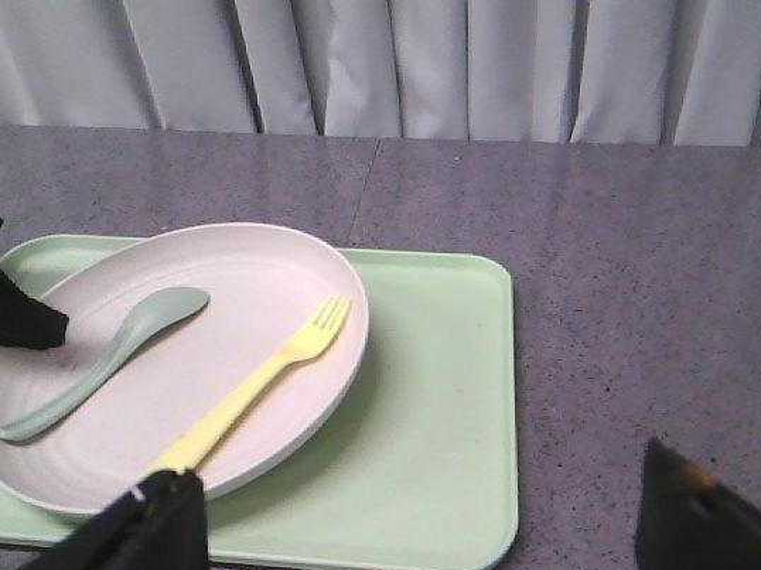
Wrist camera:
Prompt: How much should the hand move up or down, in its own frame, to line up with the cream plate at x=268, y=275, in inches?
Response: Down: 2.7 inches

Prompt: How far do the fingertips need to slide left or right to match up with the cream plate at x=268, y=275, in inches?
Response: Left: 3.9 inches

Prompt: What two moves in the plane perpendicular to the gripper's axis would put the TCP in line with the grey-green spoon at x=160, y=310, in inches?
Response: Left: 6.5 inches; down: 3.2 inches

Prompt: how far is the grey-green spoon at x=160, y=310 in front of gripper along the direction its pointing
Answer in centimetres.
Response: Approximately 33.4 centimetres

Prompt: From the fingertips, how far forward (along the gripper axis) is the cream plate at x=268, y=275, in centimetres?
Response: Approximately 36.9 centimetres

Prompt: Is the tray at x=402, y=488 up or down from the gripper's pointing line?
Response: Down

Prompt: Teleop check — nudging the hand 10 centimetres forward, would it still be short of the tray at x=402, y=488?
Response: Yep

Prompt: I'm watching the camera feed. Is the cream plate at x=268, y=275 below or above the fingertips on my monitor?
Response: Above

